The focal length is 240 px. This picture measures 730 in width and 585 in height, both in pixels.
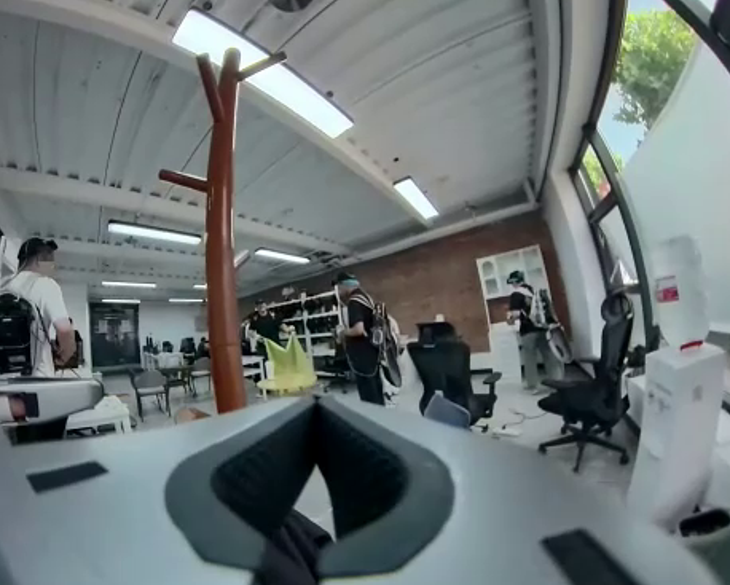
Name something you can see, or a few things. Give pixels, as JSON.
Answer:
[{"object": "dark strap", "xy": [281, 577]}]

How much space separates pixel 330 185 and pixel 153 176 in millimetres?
2053

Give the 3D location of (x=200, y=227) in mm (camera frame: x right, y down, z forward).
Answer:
(-2332, -927, 2843)

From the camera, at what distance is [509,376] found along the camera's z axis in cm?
343.7

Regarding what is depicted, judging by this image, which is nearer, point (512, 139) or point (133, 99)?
point (133, 99)

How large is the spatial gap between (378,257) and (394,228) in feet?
2.565

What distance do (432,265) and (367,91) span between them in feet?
11.206

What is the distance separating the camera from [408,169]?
2773 millimetres

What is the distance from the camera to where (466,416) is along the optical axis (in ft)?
4.014

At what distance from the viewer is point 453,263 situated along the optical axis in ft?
14.311

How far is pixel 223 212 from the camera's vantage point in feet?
0.751

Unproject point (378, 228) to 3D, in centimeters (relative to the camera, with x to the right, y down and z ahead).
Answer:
(27.1, -118.8, 443.1)

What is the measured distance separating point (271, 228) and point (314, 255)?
1.322m

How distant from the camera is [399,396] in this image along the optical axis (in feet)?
11.982

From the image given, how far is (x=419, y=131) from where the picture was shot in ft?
6.922

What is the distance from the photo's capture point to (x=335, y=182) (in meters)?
2.735

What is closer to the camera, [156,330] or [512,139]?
[512,139]
